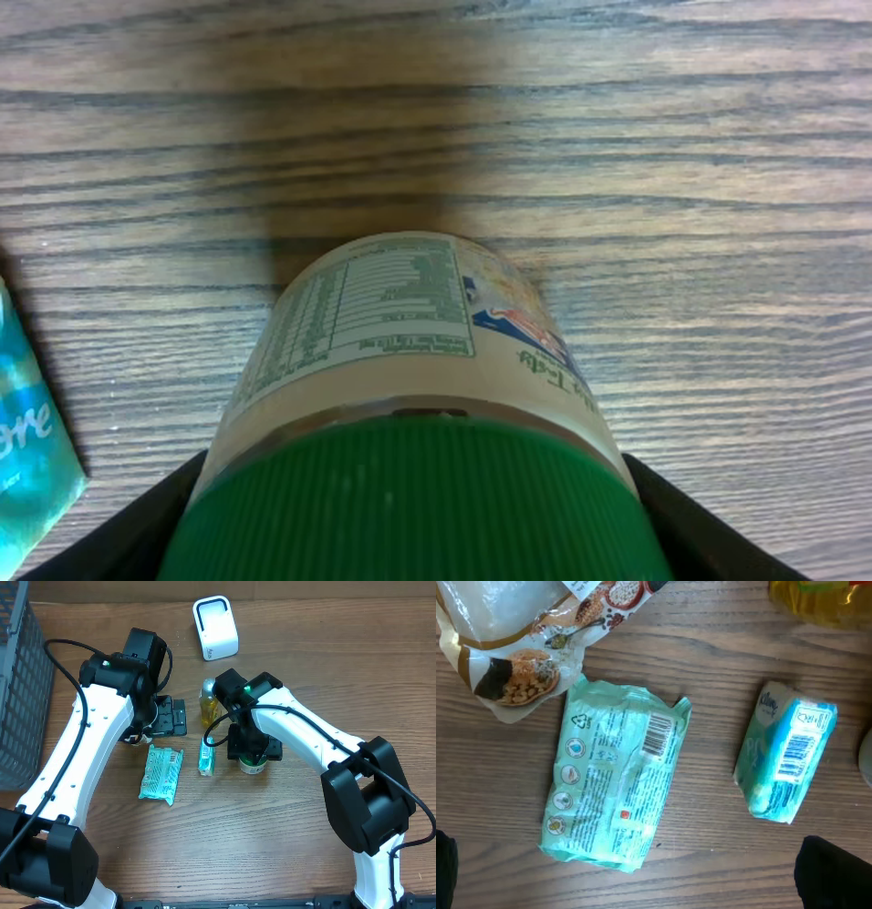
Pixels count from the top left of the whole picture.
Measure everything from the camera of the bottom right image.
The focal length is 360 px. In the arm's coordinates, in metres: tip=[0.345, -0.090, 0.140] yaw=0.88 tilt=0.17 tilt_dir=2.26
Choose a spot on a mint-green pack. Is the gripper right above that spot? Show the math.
Mint-green pack: at (615, 785)
Where the gripper would land: (615, 722)
Gap right in the image: about 0.000 m
Gap up in the image: about -0.043 m
Image right, in the arm's axes = (cos(yaw), sin(yaw)) = (cos(0.88), sin(0.88)) = (0.637, 0.771)
Image up, in the arm's axes = (-sin(yaw), cos(yaw)) = (-0.771, 0.637)
Move = gap right * image right + gap up * image up = 0.000 * (0.637, 0.771) + (-0.043) * (-0.771, 0.637) = (0.033, -0.027) m
Target = tip + move = (0.345, -0.090) + (0.033, -0.027) = (0.378, -0.117) m
Length of the move = sqrt(0.033^2 + (-0.027)^2) = 0.043 m
Lined up (within 0.02 m)? 0.043 >= 0.02, so no
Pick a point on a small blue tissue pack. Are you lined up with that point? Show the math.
Small blue tissue pack: at (785, 751)
Where the gripper would land: (615, 722)
Gap right in the image: about 0.094 m
Gap up in the image: about -0.010 m
Image right, in the arm's axes = (cos(yaw), sin(yaw)) = (cos(0.88), sin(0.88)) = (0.637, 0.771)
Image up, in the arm's axes = (-sin(yaw), cos(yaw)) = (-0.771, 0.637)
Move = gap right * image right + gap up * image up = 0.094 * (0.637, 0.771) + (-0.010) * (-0.771, 0.637) = (0.068, 0.066) m
Target = tip + move = (0.345, -0.090) + (0.068, 0.066) = (0.413, -0.024) m
Length of the move = sqrt(0.068^2 + 0.066^2) = 0.095 m
Lined up (within 0.02 m)? 0.095 >= 0.02, so no
